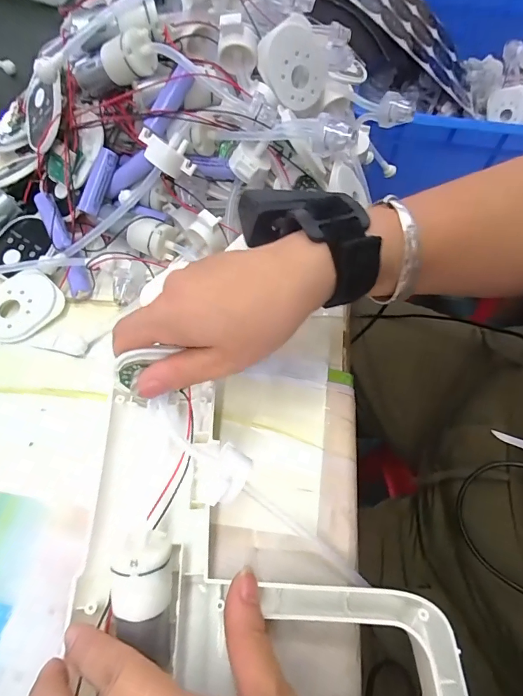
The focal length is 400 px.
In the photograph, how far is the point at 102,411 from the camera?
0.874 ft

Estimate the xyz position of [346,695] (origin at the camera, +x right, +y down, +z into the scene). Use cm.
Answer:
(4.2, 17.0, 19.7)

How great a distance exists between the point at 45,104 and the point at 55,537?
0.975ft

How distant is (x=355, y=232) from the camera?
7.80 inches

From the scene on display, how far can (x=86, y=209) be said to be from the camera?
301mm

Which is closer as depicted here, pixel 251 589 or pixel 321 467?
pixel 251 589

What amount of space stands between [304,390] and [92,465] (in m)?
0.144

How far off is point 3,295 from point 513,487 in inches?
15.52

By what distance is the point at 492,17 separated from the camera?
0.711 metres

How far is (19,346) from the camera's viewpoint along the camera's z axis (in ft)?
0.936

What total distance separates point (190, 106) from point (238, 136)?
1.81 inches

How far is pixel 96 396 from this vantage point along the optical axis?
10.62 inches

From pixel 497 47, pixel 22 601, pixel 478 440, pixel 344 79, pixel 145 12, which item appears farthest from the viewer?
pixel 497 47

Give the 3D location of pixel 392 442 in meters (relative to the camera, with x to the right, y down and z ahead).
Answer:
(0.170, 0.123, 0.526)

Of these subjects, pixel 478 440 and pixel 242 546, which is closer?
pixel 242 546

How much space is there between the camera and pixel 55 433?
0.853 ft

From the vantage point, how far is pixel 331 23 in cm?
48.3

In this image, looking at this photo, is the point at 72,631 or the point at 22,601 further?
the point at 22,601

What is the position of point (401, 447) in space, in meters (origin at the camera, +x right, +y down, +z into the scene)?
(0.181, 0.128, 0.522)

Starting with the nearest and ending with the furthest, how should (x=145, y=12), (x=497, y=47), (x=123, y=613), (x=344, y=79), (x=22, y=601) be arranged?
(x=123, y=613), (x=22, y=601), (x=145, y=12), (x=344, y=79), (x=497, y=47)

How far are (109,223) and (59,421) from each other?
5.97 inches

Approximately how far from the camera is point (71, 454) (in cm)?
25.4

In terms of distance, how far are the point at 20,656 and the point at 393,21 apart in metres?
0.757
